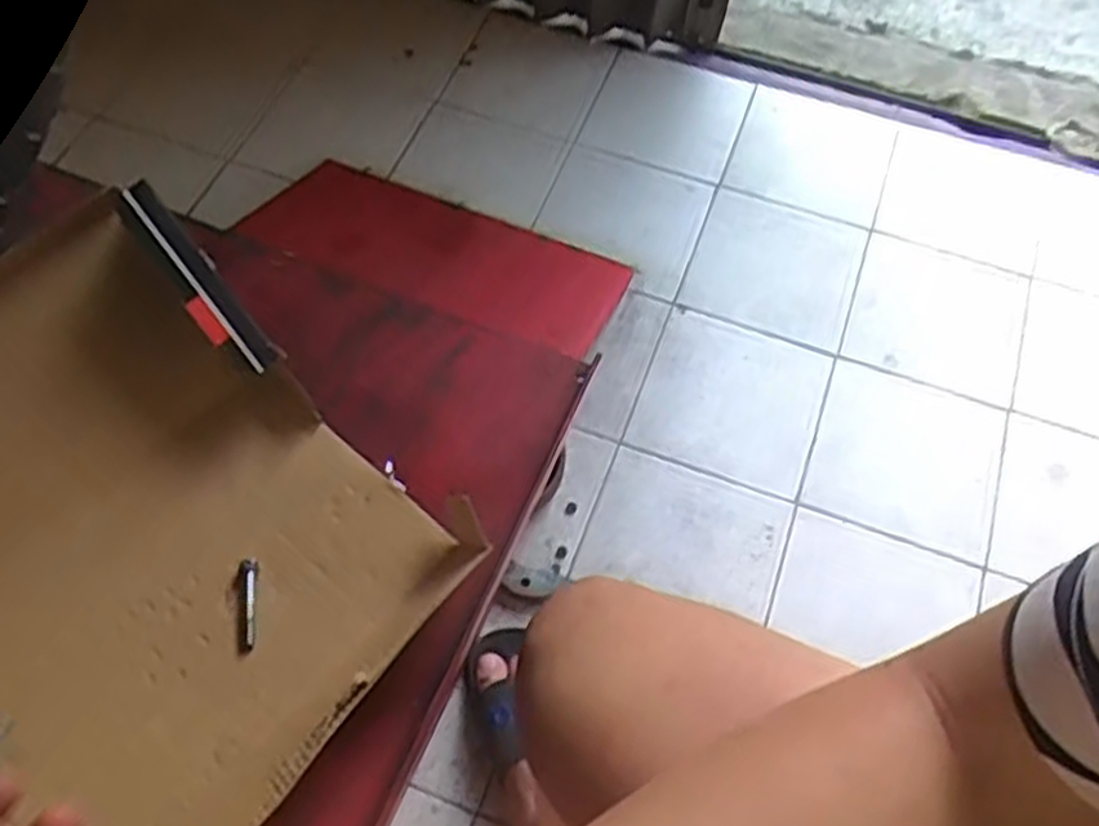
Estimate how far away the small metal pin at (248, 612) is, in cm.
44.2
